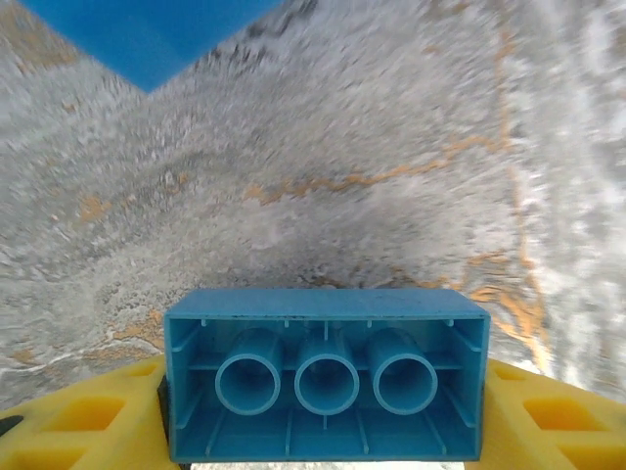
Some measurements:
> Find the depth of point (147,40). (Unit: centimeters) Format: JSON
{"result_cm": 6.8}
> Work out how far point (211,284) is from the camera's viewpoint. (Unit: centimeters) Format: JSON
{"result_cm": 11.0}
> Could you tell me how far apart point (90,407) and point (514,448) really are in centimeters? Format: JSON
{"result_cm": 7.7}
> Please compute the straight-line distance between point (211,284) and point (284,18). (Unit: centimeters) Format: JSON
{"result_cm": 7.7}
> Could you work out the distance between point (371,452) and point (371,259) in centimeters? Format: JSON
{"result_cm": 4.9}
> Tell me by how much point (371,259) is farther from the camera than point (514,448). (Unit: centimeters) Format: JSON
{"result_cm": 4.5}
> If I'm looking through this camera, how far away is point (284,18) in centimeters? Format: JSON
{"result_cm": 10.4}
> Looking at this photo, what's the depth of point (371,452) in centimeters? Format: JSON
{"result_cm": 7.7}
